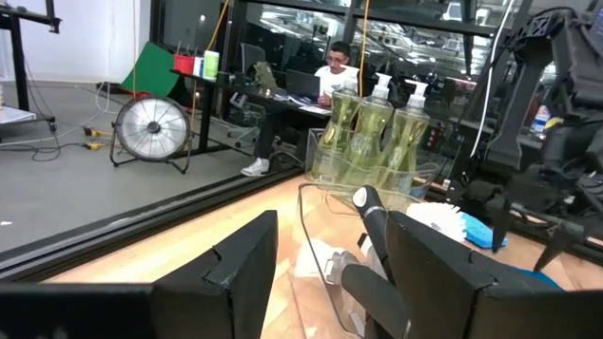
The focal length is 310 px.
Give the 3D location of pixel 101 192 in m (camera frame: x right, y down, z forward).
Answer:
(-1.322, 0.151, 2.030)

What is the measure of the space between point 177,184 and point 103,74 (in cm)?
304.5

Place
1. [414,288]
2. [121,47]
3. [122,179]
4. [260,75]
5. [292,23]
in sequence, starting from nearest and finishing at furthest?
1. [414,288]
2. [122,179]
3. [260,75]
4. [292,23]
5. [121,47]

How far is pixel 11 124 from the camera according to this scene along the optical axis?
2.46m

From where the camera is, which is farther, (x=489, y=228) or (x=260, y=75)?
(x=260, y=75)

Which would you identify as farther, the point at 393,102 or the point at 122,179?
the point at 122,179

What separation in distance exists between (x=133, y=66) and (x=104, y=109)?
0.97 m

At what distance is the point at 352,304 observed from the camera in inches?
13.23

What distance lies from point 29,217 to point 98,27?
3.46 meters

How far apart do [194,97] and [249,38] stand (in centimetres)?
110.9

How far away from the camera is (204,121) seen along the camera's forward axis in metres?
2.94

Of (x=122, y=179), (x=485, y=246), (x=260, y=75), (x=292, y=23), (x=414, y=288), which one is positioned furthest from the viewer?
(x=292, y=23)

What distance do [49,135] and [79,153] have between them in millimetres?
475

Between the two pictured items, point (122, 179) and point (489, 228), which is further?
point (122, 179)

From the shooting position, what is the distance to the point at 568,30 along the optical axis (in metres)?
0.51

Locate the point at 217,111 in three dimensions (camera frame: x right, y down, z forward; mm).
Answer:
(-1098, -757, 4041)

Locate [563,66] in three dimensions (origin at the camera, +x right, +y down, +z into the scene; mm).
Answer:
(414, -162, 478)

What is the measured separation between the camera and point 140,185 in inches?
87.39

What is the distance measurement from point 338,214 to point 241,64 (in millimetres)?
3029

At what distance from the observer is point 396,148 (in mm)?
573

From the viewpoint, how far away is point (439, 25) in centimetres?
321.0

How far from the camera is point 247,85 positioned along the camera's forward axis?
256.5 cm

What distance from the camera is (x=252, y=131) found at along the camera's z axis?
3764 millimetres
